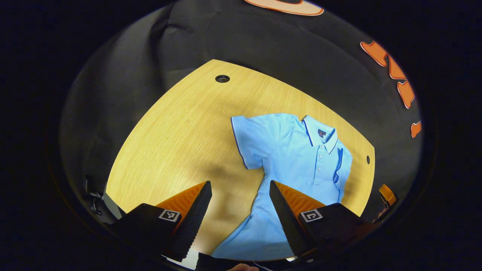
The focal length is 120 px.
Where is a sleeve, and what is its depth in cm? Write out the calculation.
Pixel: (257, 129)
Edge pixels: (236, 143), (278, 140)
Apparent size = √((278 - 236)² + (143 - 140)²) = 42 px
Real size ≈ 11.5 cm
Distance = focal length · real size / apparent size = 120 · 11.5 / 42 = 32.9 cm
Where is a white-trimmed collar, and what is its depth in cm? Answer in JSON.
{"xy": [317, 129], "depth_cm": 35.8}
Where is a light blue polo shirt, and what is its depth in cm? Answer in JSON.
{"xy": [287, 145], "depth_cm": 31.8}
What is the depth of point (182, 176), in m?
0.246
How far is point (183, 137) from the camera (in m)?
0.284
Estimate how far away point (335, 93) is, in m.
0.349
